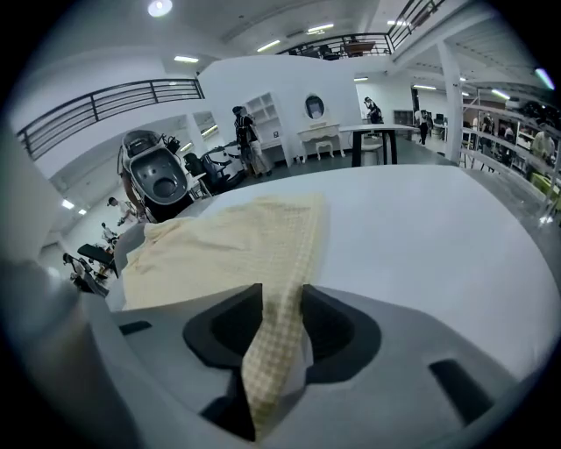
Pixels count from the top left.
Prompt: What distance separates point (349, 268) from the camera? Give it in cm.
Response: 12.2cm

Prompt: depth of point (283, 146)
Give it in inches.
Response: 120.4in

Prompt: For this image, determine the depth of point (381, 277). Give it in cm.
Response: 10.2cm

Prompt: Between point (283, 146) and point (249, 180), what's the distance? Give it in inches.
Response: 48.6in

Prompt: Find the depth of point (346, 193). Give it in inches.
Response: 8.7in

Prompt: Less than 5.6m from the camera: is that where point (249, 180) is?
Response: yes

